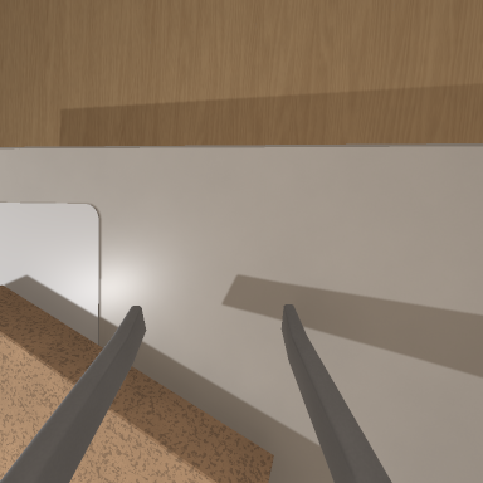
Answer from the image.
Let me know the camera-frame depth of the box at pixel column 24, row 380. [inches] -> 6.5 inches
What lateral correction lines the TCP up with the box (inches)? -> 4.7 inches left
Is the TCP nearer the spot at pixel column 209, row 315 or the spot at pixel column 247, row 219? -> the spot at pixel column 209, row 315
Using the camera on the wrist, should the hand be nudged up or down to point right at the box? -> down
